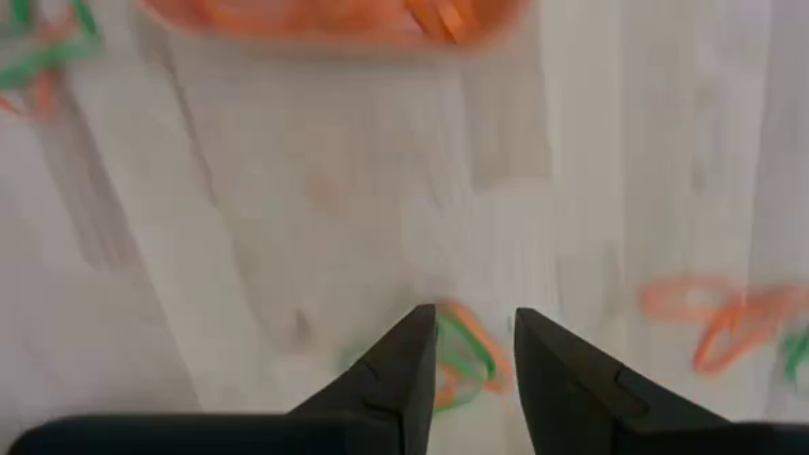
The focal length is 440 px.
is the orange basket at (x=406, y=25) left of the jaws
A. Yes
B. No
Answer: A. Yes
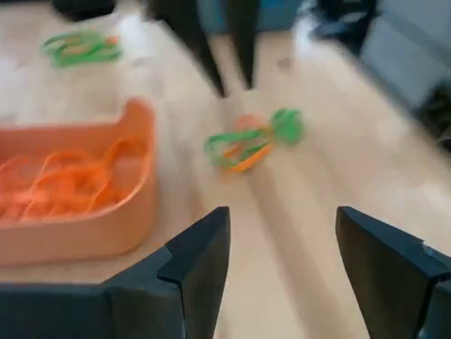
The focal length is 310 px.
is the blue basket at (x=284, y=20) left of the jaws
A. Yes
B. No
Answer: B. No
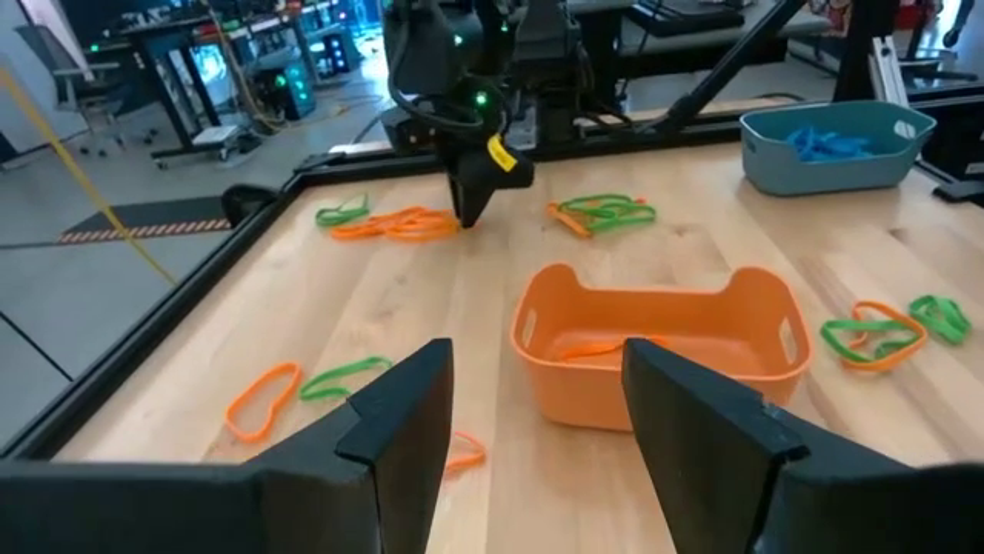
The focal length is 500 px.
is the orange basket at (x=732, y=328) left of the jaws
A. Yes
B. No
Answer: B. No
